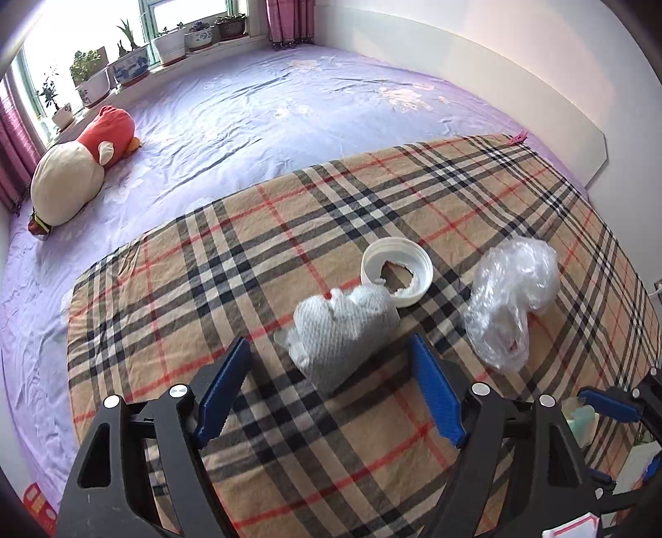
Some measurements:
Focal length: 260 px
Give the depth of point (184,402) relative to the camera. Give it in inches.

2.6in

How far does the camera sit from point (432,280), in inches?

5.5in

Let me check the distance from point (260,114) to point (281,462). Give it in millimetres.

892mm

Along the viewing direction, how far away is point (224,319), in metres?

0.128m

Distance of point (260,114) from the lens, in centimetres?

70.5cm

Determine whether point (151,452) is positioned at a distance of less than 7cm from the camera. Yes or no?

no

